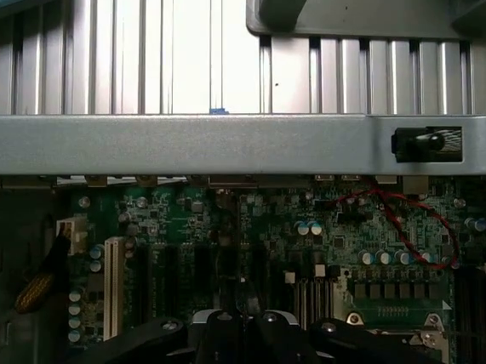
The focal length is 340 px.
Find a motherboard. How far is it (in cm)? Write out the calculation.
Position in the image: (167, 249)
Edges: (69, 267), (457, 270)
Size in the image = √((457 - 69)² + (270 - 267)²) = 388 px
Real size ≈ 27.7 cm
Distance = focal length × real size / size in the image = 340 × 27.7 / 388 = 24.3 cm
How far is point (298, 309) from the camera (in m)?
0.228
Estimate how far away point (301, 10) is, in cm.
26.3
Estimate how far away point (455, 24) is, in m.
0.258
